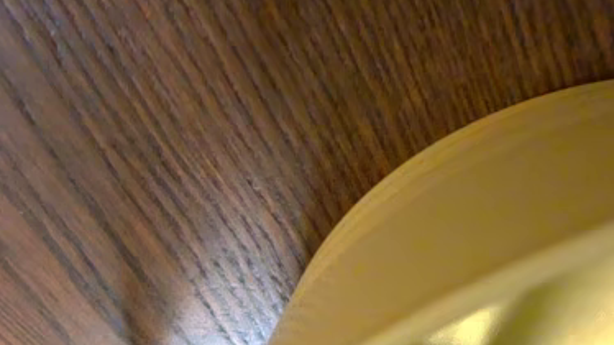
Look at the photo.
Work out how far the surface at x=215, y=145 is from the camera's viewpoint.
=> Roughly 8.0 centimeters.
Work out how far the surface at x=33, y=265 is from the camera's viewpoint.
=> Roughly 9.1 centimeters.
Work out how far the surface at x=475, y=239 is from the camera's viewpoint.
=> Roughly 5.3 centimeters.
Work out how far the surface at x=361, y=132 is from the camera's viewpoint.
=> Roughly 7.8 centimeters.
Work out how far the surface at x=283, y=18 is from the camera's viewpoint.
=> Roughly 7.2 centimeters.
